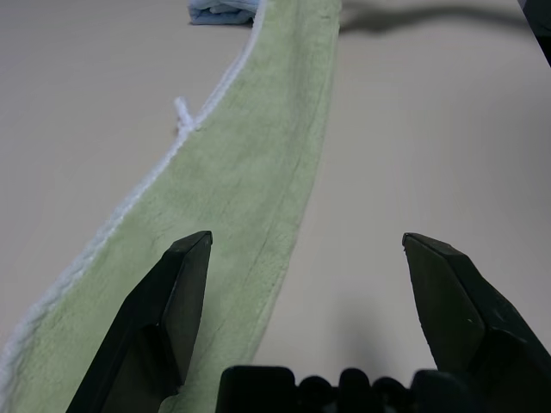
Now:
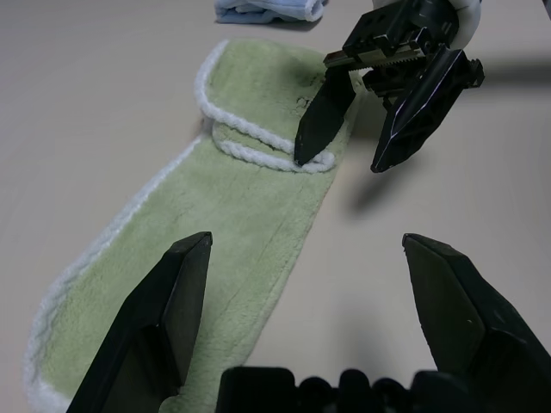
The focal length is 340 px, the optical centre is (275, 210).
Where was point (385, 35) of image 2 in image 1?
moved
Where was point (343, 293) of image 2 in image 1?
[332, 315]
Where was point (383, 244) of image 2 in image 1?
[373, 258]
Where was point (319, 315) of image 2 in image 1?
[309, 341]
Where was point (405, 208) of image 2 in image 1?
[394, 217]
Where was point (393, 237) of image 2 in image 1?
[382, 249]
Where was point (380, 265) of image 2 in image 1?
[370, 281]
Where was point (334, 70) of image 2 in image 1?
moved
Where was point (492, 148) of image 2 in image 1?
[479, 147]
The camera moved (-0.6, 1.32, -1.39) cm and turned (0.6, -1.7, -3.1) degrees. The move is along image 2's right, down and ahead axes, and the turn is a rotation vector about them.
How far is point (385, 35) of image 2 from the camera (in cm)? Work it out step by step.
In image 1: it moved, so can't triangulate
Depth by eye ≈ 20.6 cm
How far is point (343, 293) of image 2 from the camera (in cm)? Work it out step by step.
In image 1: (332, 315)
Lens distortion: small
Without the rotation = (332, 315) rotated by (-0.6, 1.7, 3.1) degrees = (337, 323)
Disparity in y = 323 - 293 = 30 px
Pixels from centre = 323 - 210 = 113 px
Depth = (focal length · move down - pixels from centre · move ahead) / disparity = (340 · 1.32 - 113 · (-1.39)) / 30 = (448.8 - (-157.07)) / 30 = 605.87 / 30 = 20.2 cm
